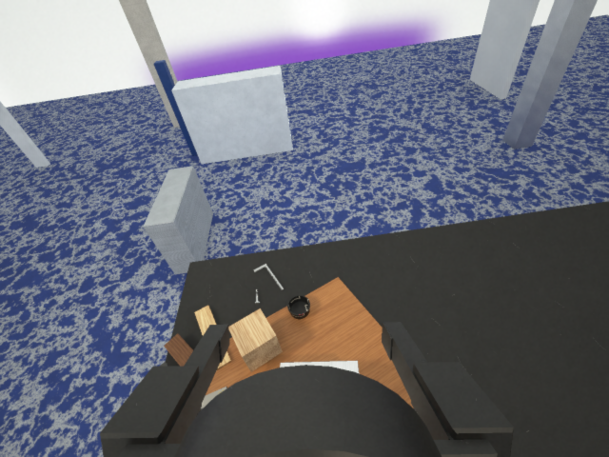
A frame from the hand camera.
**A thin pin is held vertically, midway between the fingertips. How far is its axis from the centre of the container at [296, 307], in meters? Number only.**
0.170

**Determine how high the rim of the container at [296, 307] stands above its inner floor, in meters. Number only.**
0.013

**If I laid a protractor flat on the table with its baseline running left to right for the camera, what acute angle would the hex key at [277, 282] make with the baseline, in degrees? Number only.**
58

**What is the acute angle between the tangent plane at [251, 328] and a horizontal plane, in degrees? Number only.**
0

